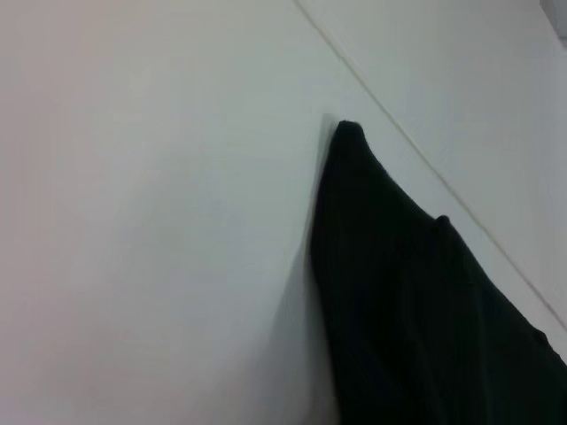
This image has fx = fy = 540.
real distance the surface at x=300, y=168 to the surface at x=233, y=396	10.7cm.
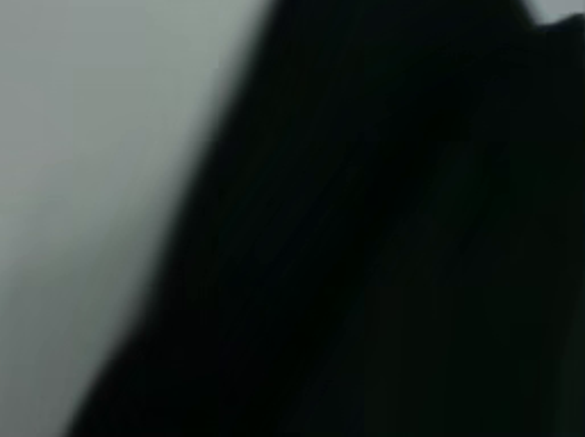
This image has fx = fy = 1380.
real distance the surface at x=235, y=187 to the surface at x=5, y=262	5.7cm.
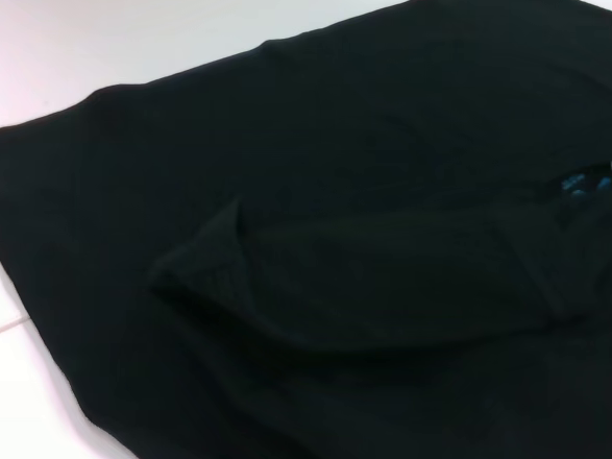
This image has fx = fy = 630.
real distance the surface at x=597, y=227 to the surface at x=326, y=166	15.6cm.
